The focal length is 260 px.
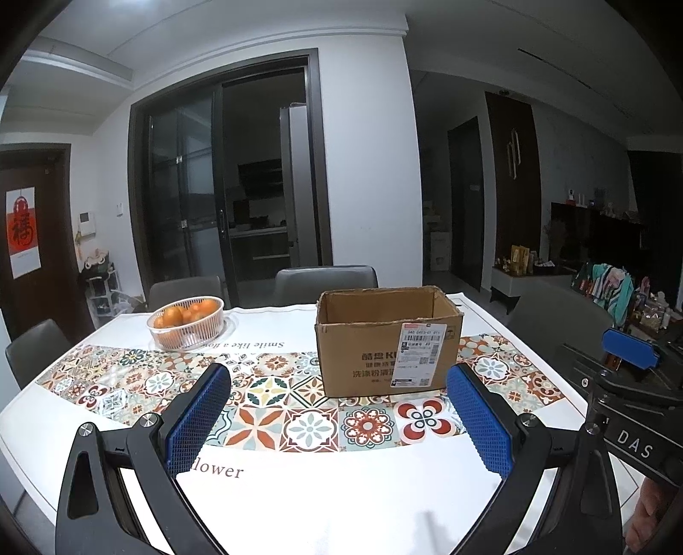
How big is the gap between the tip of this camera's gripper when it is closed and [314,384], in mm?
375

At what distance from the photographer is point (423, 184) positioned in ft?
12.316

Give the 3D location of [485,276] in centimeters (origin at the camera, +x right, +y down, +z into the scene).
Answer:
(166.2, -16.1, 262.3)

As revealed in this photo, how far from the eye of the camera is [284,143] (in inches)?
64.40

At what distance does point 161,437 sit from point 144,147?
91.32 inches

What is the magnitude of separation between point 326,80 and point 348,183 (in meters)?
0.726

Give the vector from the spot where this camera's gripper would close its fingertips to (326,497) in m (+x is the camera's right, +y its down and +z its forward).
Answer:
(-0.014, 0.218, 0.117)

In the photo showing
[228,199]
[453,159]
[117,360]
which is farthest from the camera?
[228,199]

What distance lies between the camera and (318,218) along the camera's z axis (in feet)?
5.256

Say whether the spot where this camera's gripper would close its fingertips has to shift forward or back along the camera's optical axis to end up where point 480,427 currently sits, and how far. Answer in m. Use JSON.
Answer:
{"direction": "back", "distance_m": 0.054}

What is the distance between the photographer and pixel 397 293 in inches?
20.01

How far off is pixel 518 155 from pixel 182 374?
9.981ft

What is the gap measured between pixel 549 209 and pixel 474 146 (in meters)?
1.130

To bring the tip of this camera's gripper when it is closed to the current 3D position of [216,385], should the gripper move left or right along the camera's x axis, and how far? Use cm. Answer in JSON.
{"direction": "left", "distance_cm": 5.1}

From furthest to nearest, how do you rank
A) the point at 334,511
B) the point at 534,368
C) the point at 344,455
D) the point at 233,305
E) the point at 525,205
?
the point at 525,205
the point at 233,305
the point at 534,368
the point at 344,455
the point at 334,511

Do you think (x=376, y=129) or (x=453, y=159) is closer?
(x=376, y=129)

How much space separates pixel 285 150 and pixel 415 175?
3.002 ft

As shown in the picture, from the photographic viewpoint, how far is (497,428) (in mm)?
66

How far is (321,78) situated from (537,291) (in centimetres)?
163.8

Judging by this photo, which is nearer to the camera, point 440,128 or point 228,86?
point 228,86

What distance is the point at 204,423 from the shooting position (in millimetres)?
84

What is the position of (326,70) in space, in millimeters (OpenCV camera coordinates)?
(-73, -1399, 1234)

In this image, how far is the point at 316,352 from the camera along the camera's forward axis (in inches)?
22.93

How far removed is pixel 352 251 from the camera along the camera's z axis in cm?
162.0

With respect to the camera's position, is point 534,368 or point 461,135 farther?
point 461,135

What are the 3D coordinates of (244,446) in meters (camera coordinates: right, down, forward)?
(-0.141, 0.235, 0.327)

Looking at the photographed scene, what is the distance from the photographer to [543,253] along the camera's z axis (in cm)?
227.5
